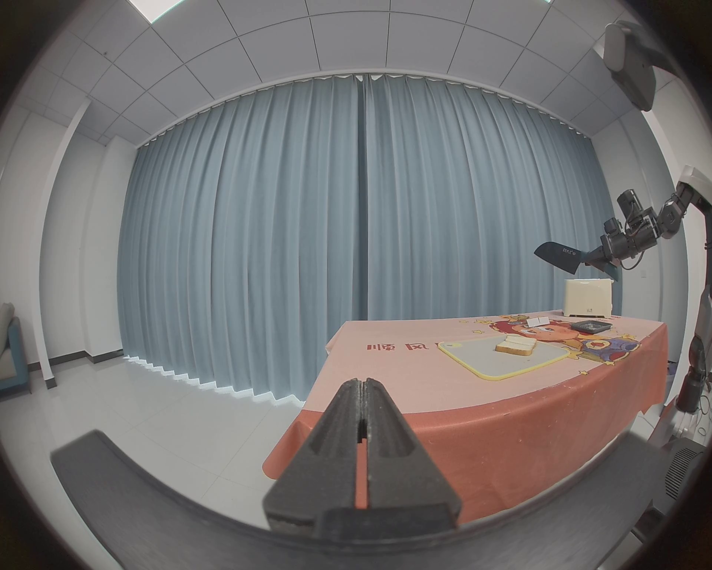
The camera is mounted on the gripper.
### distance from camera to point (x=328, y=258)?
approx. 1227mm

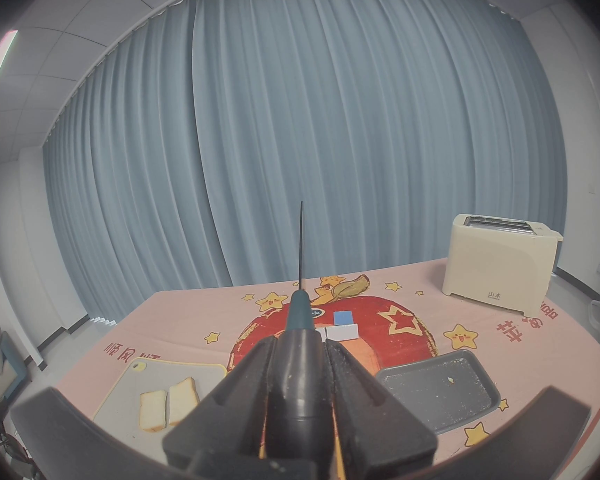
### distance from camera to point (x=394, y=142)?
approx. 774mm

